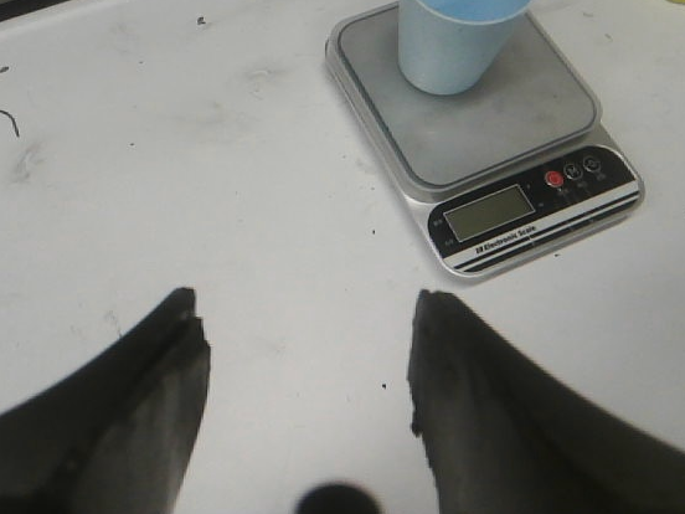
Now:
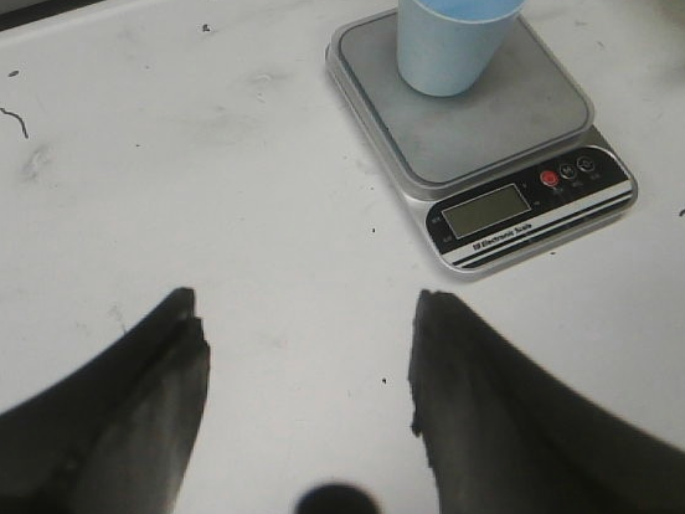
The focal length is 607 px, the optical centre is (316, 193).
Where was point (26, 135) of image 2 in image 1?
[18, 134]
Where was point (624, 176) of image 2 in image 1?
[631, 177]
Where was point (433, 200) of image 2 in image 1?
[435, 202]
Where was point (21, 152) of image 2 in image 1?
[13, 151]
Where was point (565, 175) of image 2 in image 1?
[570, 176]
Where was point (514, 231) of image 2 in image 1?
[517, 234]
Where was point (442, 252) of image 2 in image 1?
[443, 256]
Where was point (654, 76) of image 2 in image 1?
[662, 70]
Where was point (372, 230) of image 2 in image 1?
[373, 232]
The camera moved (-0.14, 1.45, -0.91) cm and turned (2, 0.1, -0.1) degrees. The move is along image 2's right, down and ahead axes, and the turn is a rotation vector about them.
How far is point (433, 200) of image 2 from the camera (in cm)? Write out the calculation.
Same point in image 1: (435, 202)
Lens distortion: small
With the camera's turn undone = (435, 202) rotated by (-2, -0.1, 0.1) degrees = (434, 223)
Shift in y = 223 − 200 = 23 px
Pixels from centre = 223 − 193 = 30 px
Depth = (focal length × move down − pixels from centre × move ahead) / shift = (607 × 1.45 − 30 × (-0.91)) / 23 = (880.15 − (-27.3)) / 23 = 907.45 / 23 = 39.5 cm
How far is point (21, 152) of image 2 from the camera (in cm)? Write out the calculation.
Same point in image 1: (13, 151)
Lens distortion: small
With the camera's turn undone = (13, 151) rotated by (-2, -0.1, 0.1) degrees = (12, 172)
Shift in y = 172 − 152 = 20 px
Pixels from centre = 172 − 193 = -21 px
Depth = (focal length × move down − pixels from centre × move ahead) / shift = (607 × 1.45 − (-21) × (-0.91)) / 20 = (880.15 − 19.11) / 20 = 861.04 / 20 = 43.1 cm
